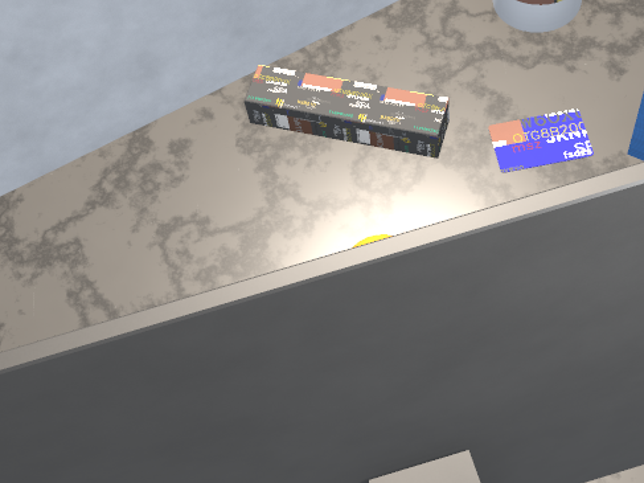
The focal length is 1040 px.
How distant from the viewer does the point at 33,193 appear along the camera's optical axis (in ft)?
3.278

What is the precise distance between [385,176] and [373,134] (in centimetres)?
4.1

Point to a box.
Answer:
[348, 110]

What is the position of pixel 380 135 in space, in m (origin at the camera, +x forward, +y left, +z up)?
(0.961, -0.054, 0.098)

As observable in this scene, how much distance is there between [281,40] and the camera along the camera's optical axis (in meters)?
1.174

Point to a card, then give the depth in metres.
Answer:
[540, 140], 0.963 metres

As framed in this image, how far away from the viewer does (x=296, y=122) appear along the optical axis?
98.4 cm

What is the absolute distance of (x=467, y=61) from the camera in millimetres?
1018

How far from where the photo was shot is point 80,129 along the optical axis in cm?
112.7

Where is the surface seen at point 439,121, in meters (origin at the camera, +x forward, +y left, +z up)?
(0.942, -0.107, 0.109)

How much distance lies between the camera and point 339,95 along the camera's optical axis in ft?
3.177

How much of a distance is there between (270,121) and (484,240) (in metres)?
0.662

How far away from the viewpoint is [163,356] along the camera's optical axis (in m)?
0.362

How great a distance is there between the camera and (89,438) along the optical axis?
405 mm
